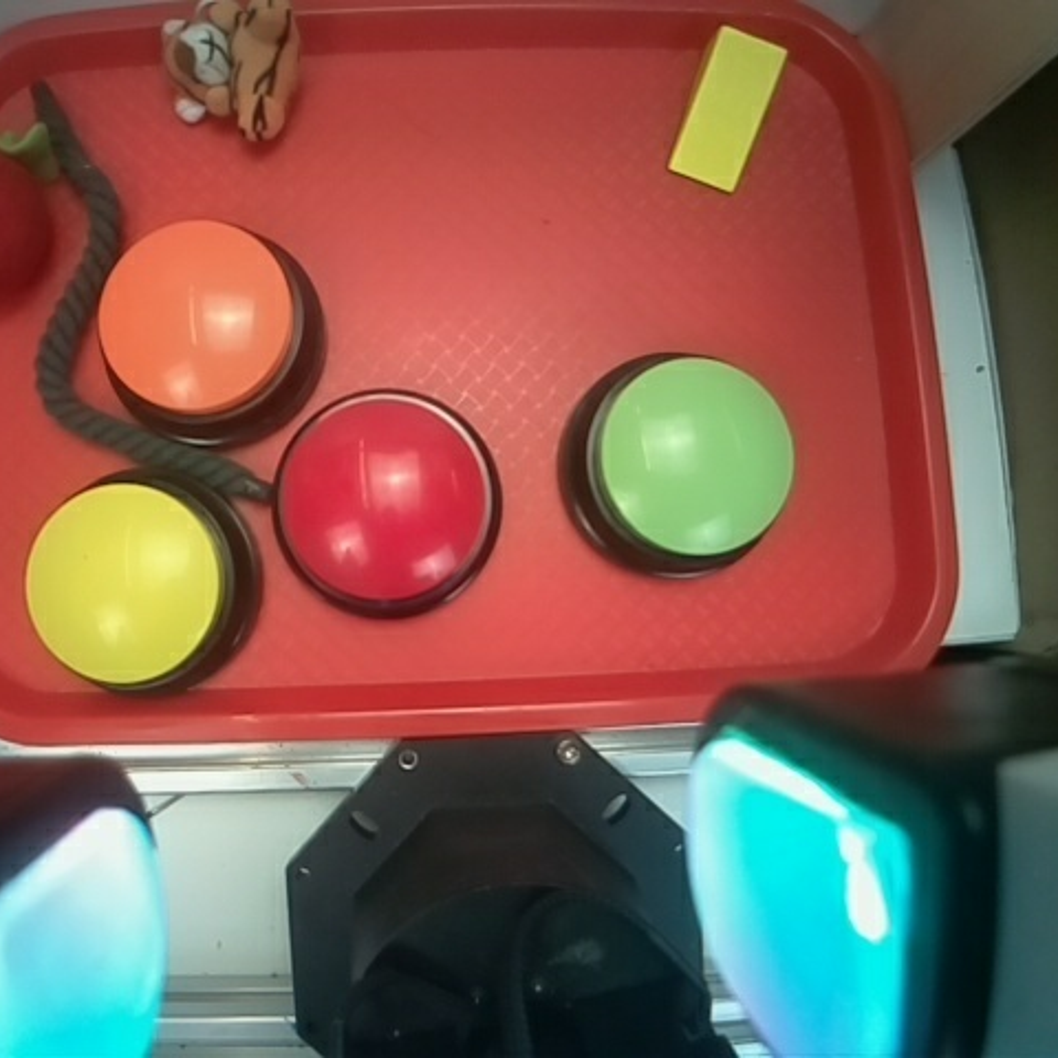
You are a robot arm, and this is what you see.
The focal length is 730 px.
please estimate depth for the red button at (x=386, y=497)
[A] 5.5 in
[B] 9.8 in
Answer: B
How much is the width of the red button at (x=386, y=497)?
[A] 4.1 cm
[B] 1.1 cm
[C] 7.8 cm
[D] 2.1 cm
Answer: C
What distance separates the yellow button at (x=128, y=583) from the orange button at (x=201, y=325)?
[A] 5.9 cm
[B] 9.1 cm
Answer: B
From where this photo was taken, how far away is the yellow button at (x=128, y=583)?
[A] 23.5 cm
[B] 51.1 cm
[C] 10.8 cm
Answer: A
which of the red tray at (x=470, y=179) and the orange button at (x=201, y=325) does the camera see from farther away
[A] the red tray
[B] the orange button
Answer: A
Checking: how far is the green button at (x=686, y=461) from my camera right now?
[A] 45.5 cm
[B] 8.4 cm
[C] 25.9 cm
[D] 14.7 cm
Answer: C
